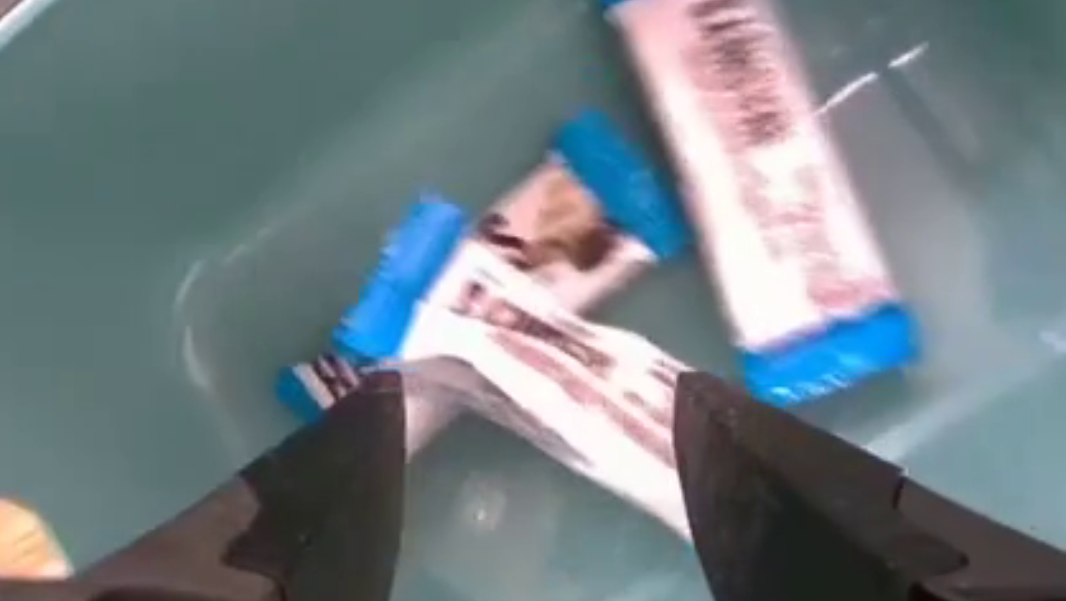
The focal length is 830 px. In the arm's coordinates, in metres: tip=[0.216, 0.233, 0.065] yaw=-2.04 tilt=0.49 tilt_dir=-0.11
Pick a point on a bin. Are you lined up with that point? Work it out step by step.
Bin: at (156, 77)
Where the gripper would land: (565, 391)
Error right in the image ≈ -0.065 m
Error up in the image ≈ 0.053 m
Image right, in the arm's axes = (cos(yaw), sin(yaw)) = (cos(-2.04), sin(-2.04)) = (-0.452, -0.892)
Image up, in the arm's axes = (-sin(yaw), cos(yaw)) = (0.892, -0.452)
Move = error right · image right + error up · image up = -0.065 · (-0.452, -0.892) + 0.053 · (0.892, -0.452) = (0.077, 0.034) m
Target = tip + move = (0.216, 0.233) + (0.077, 0.034) = (0.293, 0.267) m
Length of the move = √(0.077² + 0.034²) = 0.084 m
Lined up (within 0.02 m)? 0.084 ≥ 0.02, so no
